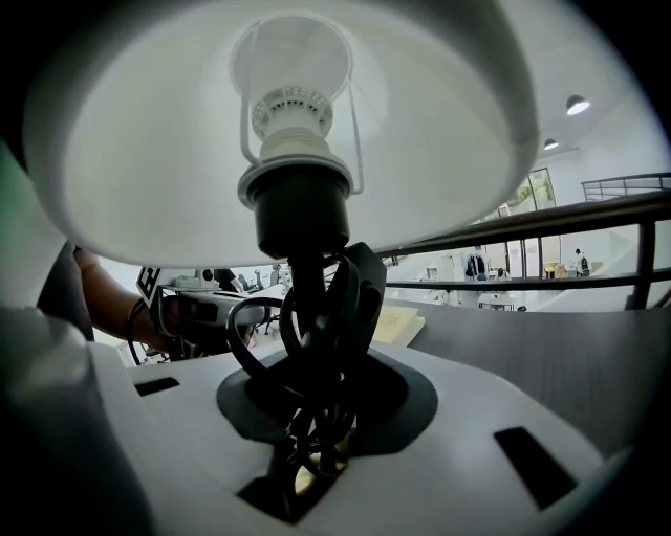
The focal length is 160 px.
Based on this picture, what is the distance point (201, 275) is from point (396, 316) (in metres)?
0.511

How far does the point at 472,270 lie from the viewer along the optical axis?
571.2 cm

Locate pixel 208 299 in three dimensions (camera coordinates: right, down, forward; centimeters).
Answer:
(-14.0, 4.0, 14.7)

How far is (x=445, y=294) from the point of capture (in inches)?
154.06

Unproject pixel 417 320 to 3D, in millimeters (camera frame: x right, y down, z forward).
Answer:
(261, 178, 449)

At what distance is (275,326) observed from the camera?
2814 mm

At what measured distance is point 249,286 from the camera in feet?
18.834

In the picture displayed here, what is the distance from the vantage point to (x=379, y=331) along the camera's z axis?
44.2 centimetres

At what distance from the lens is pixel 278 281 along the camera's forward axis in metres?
2.846

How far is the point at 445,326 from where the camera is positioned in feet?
1.399

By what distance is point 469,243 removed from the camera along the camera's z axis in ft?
1.490

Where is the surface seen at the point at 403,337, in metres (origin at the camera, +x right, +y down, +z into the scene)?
(0.190, 0.203, 0.396)

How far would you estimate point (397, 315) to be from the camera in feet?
1.580
